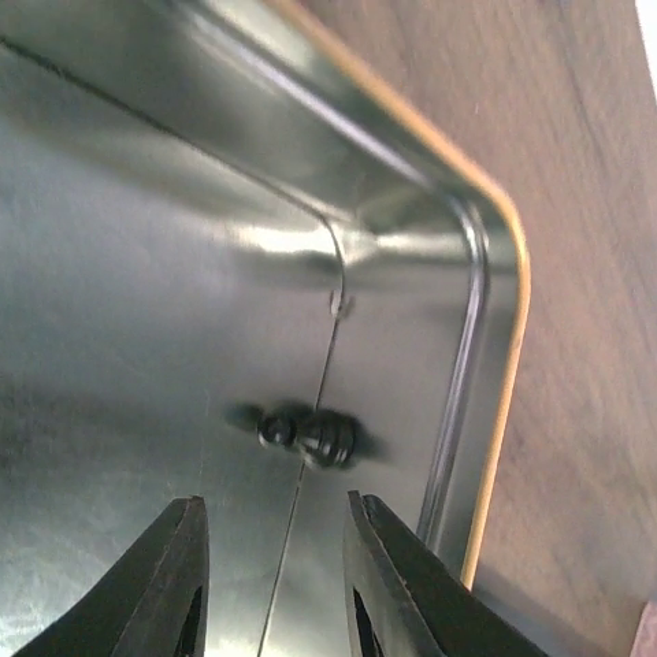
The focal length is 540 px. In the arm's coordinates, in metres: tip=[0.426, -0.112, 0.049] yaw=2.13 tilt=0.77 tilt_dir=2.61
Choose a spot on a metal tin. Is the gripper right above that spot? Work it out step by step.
Metal tin: at (126, 225)
Spot straight below the gripper: (170, 472)
Error right in the picture ≈ -0.009 m
Error up in the picture ≈ 0.055 m
Picture right, in the arm's axes = (cos(yaw), sin(yaw)) = (cos(2.13), sin(2.13)) = (-0.531, 0.848)
Picture up, in the arm's axes = (-sin(yaw), cos(yaw)) = (-0.848, -0.531)
Move = error right × picture right + error up × picture up = -0.009 × (-0.531, 0.848) + 0.055 × (-0.848, -0.531) = (-0.042, -0.037) m
Target = tip + move = (0.426, -0.112) + (-0.042, -0.037) = (0.384, -0.149) m
Length of the move = √((-0.042)² + (-0.037)²) = 0.056 m
Lined up (within 0.02 m)? 0.056 ≥ 0.02, so no
